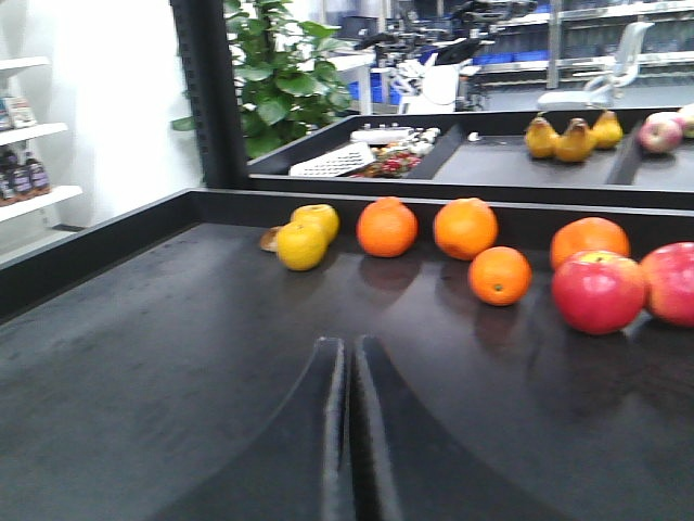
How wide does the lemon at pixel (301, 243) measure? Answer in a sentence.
The true width of the lemon at pixel (301, 243) is 8.0 centimetres.
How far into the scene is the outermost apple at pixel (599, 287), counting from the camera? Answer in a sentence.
The estimated depth of the outermost apple at pixel (599, 287) from the camera is 58.3 centimetres.
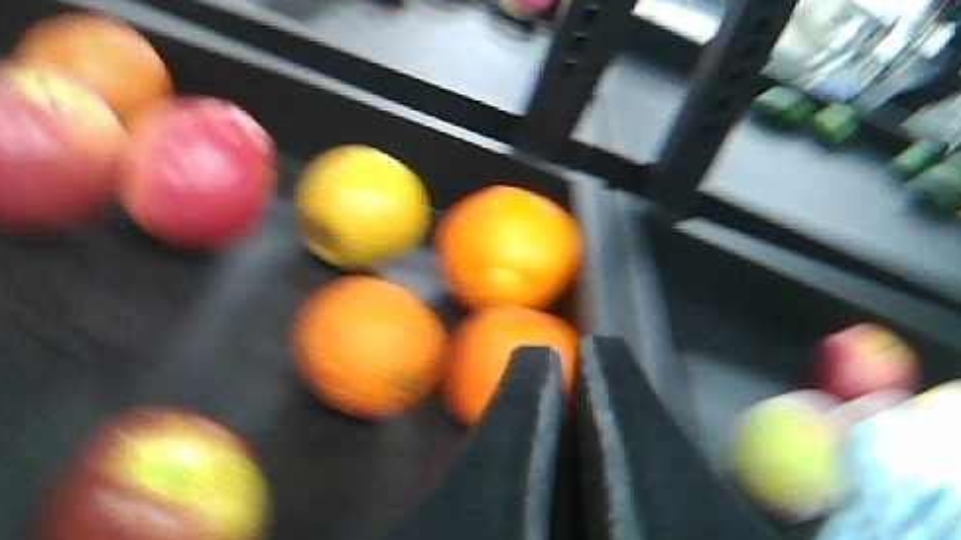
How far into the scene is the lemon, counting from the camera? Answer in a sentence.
The estimated depth of the lemon from the camera is 64.7 centimetres.
